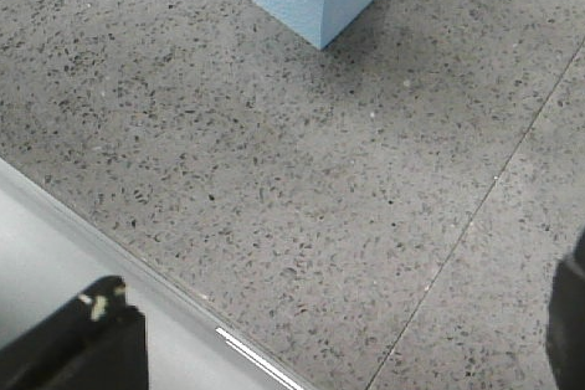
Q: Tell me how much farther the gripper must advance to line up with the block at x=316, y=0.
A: 7.3 inches.
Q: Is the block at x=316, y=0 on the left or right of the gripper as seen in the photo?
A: Left.
